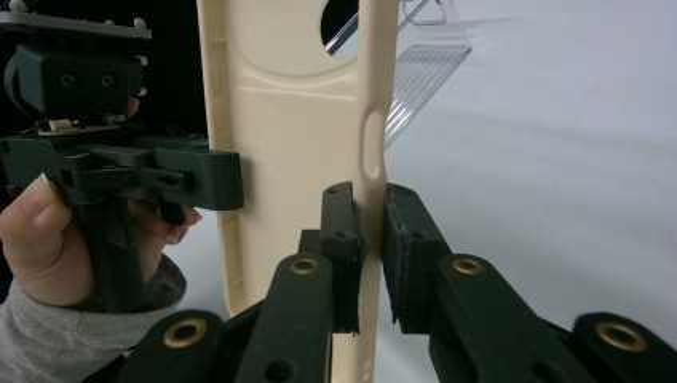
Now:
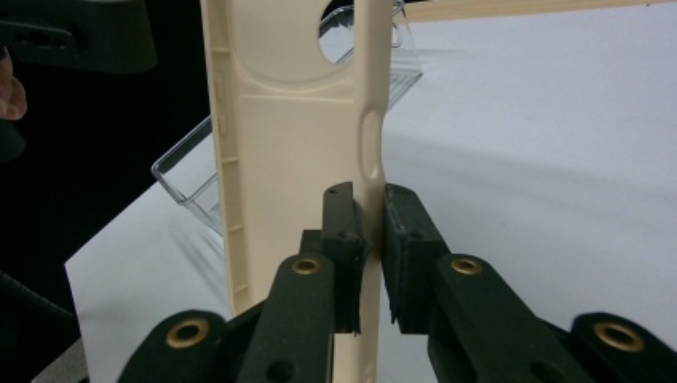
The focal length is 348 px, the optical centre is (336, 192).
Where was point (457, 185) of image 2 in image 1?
[505, 170]
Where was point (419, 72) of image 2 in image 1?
[467, 48]
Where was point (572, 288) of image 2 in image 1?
[626, 279]
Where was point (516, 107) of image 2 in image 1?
[574, 79]
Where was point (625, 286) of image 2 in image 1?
out of view
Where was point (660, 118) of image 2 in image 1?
out of view
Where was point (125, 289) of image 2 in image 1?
[206, 274]
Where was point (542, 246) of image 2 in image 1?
[594, 234]
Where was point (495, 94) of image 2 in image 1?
[551, 66]
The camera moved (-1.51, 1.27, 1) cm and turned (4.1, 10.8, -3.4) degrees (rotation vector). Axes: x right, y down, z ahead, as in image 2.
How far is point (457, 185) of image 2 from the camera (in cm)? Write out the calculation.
Match in image 1: (505, 170)
Lens distortion: small
Without the rotation = (505, 170) rotated by (-4.1, -10.8, 3.4) degrees = (430, 203)
Parallax in x = 430 − 457 = -27 px
Pixels from centre = 430 − 336 = 94 px
Depth = (focal length × move right − pixels from centre × move ahead) ÷ parallax = (348 × (-1.51) − 94 × 1) ÷ (-27) = (-525.48 − 94) ÷ (-27) = -619.48 ÷ (-27) = 22.9 cm
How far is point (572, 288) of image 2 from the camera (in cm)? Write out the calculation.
Match in image 1: (626, 279)
Lens distortion: small
Without the rotation = (626, 279) rotated by (-4.1, -10.8, 3.4) degrees = (528, 307)
Parallax in x = 528 − 572 = -44 px
Pixels from centre = 528 − 336 = 192 px
Depth = (focal length × move right − pixels from centre × move ahead) ÷ parallax = (348 × (-1.51) − 192 × 1) ÷ (-44) = (-525.48 − 192) ÷ (-44) = -717.48 ÷ (-44) = 16.3 cm
